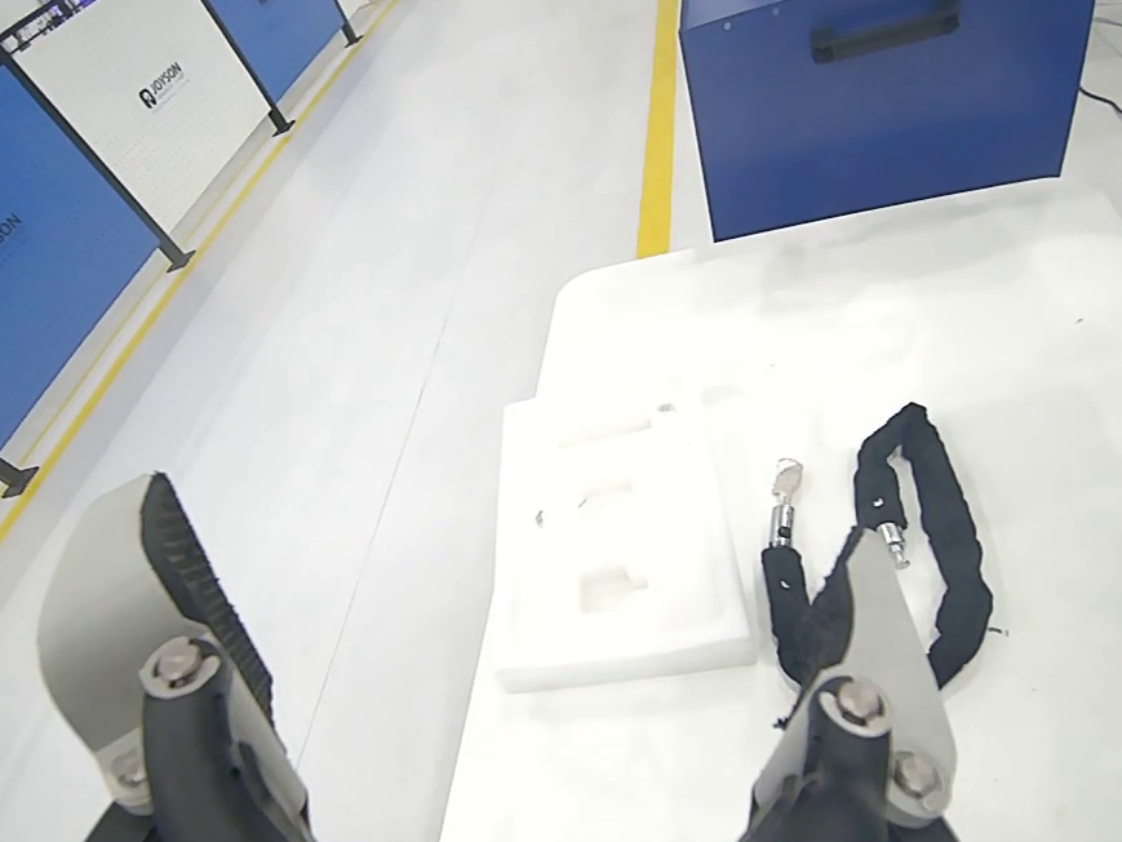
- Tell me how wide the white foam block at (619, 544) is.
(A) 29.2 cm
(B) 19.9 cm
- B
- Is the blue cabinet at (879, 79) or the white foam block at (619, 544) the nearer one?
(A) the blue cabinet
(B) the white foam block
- B
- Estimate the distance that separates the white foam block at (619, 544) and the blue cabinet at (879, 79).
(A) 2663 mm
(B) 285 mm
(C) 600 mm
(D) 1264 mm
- C
